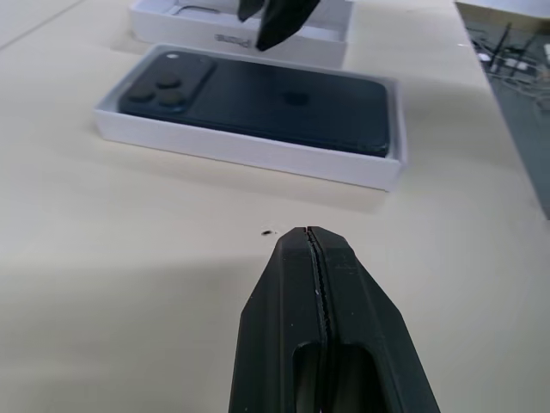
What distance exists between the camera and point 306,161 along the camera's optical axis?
17.3 centimetres

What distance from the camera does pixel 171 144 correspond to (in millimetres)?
181

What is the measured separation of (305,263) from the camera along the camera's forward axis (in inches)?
2.85

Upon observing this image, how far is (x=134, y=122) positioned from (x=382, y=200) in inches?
5.30

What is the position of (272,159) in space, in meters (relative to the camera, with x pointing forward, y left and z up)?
(0.176, 0.001, 0.025)

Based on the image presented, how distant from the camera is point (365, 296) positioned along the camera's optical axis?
0.065 m

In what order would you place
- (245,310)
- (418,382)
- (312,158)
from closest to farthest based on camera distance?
1. (418,382)
2. (245,310)
3. (312,158)

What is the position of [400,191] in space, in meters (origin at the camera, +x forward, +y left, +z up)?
(0.180, -0.067, 0.009)

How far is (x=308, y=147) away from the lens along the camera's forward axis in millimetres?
168

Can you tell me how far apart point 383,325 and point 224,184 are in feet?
0.410

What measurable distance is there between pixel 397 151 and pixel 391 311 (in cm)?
13.3

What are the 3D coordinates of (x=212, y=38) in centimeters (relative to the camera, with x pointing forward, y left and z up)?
(25.7, 4.8, 13.0)

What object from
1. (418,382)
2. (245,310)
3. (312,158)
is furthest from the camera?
(312,158)

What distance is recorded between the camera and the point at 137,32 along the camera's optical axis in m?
0.267

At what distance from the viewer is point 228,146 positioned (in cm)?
17.5

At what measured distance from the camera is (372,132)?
0.587 feet

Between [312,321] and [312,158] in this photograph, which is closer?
[312,321]

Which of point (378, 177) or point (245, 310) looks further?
point (378, 177)

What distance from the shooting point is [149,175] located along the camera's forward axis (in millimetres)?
174

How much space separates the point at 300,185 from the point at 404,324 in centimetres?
11.8

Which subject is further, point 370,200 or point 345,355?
point 370,200

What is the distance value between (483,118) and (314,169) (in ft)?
0.509

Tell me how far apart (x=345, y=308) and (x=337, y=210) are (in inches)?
4.23
